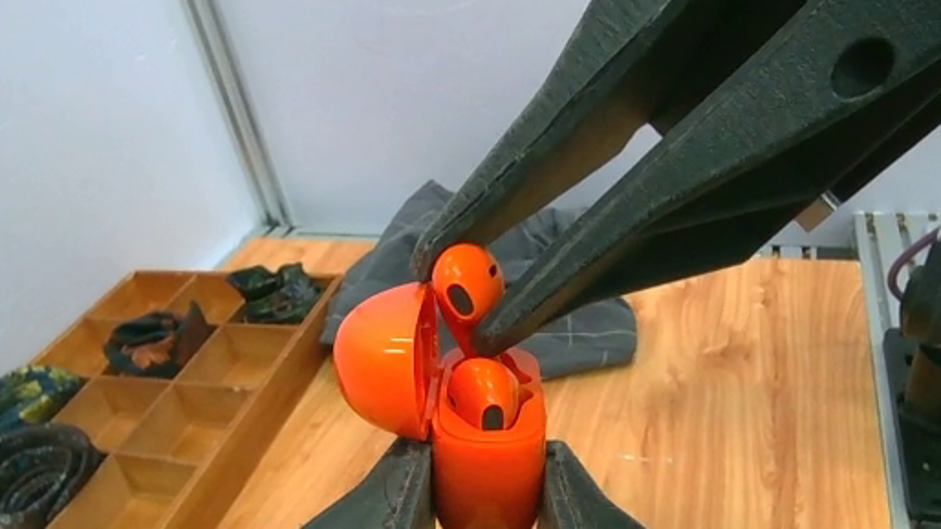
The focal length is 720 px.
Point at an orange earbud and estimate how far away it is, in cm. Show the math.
Pixel: (482, 385)
Edge pixels: (447, 395), (519, 395)
Size in the image = 519 − 447 = 72 px
Actual size ≈ 1.2 cm
Distance = focal length × actual size ÷ size in the image = 720 × 1.2 ÷ 72 = 12.0 cm
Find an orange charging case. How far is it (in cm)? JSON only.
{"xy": [392, 376], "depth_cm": 12.0}
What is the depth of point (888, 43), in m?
0.11
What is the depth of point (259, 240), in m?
0.91
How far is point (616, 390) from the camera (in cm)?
59.8
